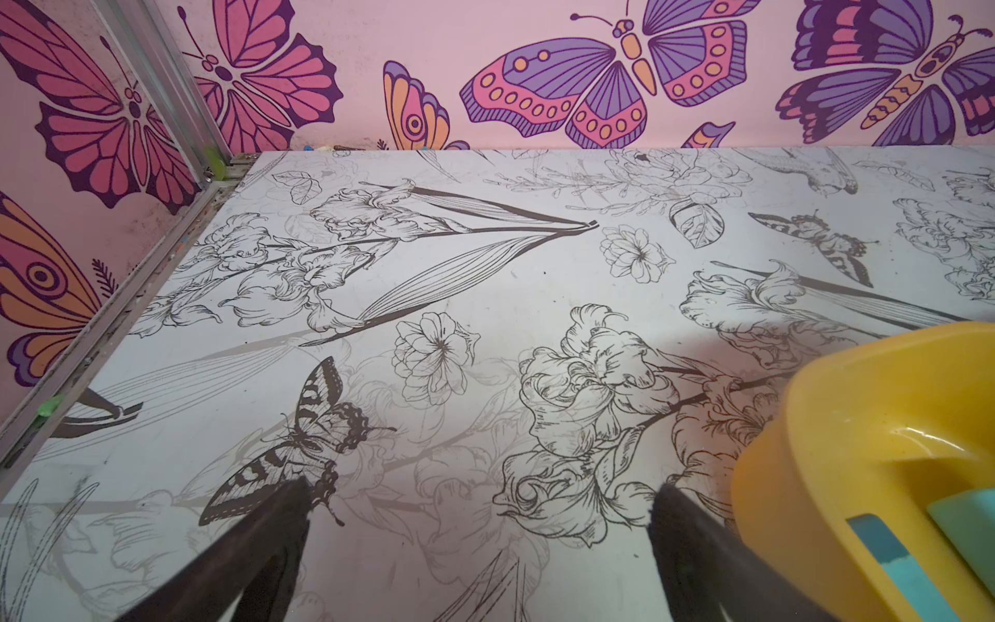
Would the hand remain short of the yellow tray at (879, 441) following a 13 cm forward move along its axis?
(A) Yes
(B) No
B
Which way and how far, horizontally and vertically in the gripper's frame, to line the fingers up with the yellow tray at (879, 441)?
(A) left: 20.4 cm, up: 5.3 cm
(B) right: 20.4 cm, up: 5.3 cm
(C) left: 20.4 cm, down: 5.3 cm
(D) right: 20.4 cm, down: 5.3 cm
D
